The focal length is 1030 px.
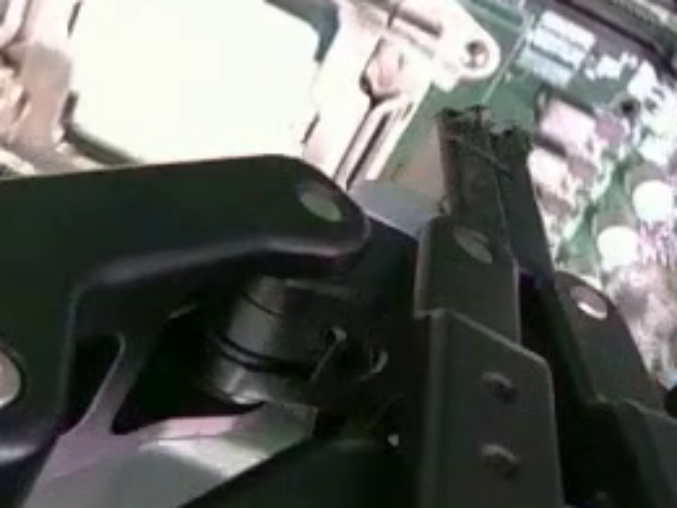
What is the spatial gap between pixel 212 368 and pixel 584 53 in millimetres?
117

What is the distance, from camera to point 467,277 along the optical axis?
0.116 m

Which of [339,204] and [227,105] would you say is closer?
[339,204]

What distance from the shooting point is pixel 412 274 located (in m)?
0.118

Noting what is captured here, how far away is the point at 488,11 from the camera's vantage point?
0.637 feet

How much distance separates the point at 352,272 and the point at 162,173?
24 mm

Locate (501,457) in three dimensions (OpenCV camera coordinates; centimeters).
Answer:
(1.3, 1.6, 8.3)

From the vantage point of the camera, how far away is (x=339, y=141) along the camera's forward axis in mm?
208

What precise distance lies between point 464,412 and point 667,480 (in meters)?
0.019

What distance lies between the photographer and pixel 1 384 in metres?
0.074

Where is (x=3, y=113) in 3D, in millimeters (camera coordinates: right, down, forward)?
(-69, -29, 215)

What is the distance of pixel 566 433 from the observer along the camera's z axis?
0.346 feet

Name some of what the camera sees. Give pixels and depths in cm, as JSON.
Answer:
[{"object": "silvery cpu cover", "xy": [37, 14], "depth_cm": 20.1}]

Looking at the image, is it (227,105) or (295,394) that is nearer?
(295,394)

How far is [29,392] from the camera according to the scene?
0.074 metres

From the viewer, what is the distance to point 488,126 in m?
0.160

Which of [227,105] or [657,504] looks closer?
[657,504]
